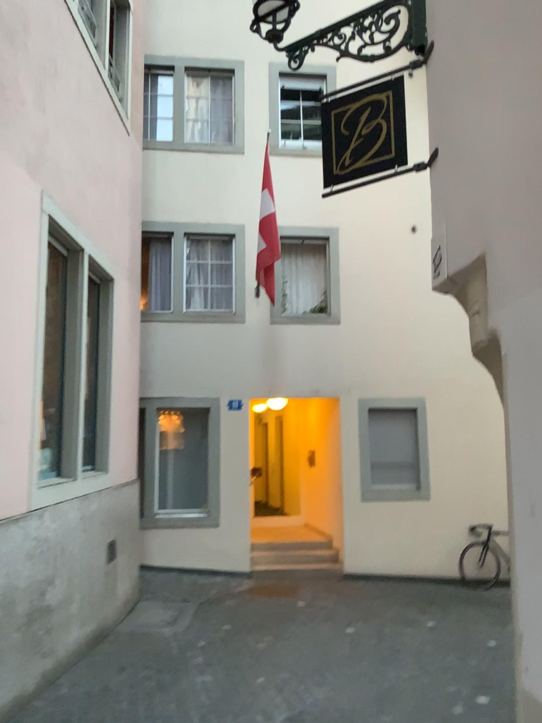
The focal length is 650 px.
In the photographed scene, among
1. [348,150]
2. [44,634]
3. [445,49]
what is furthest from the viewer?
[44,634]

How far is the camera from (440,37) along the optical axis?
9.75 feet

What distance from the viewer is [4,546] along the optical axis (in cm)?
405

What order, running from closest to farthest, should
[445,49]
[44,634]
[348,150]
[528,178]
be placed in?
[528,178] < [445,49] < [348,150] < [44,634]

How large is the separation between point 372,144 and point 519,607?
2.34 m

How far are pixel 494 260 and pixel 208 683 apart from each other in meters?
3.65

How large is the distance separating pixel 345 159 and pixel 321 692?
138 inches

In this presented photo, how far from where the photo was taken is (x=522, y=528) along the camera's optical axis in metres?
2.13

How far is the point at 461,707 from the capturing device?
431 cm

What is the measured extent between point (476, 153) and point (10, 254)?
9.67 feet

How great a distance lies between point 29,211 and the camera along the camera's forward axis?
4.40 m

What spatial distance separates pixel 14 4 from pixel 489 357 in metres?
3.84

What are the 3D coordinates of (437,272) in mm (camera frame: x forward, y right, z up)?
(2979, 763, 411)

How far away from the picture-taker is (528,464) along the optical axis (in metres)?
2.11

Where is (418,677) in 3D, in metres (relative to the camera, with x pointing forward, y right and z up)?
(4.85, 1.09, -2.34)

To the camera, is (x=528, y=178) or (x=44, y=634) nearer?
(x=528, y=178)

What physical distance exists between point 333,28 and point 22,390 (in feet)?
9.58

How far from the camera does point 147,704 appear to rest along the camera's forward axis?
418 centimetres

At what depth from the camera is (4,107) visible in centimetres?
407

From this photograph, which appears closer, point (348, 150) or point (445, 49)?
point (445, 49)

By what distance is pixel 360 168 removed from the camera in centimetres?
343

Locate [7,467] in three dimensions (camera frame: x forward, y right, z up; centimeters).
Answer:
(406, -165, -66)
